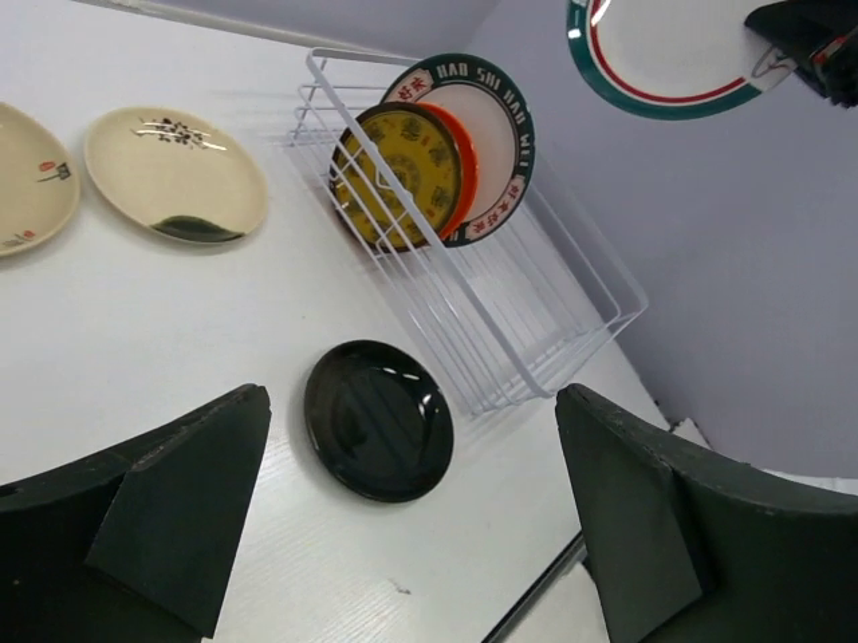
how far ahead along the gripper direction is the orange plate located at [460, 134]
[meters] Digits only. 0.389
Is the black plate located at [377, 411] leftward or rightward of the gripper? left
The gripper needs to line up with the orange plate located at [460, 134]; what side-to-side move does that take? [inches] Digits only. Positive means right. +1.3
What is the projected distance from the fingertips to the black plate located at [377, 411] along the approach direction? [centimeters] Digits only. 15.5
